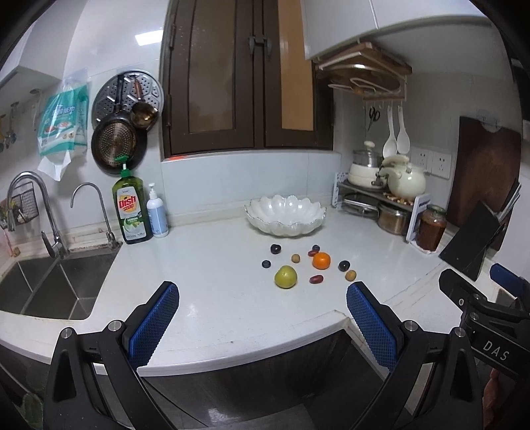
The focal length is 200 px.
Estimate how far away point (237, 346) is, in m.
0.29
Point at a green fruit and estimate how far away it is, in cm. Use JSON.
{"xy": [285, 277], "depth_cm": 41.5}
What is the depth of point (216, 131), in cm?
72.7
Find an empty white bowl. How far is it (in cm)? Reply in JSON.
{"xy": [286, 215], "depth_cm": 79.4}
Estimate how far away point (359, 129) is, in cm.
84.7
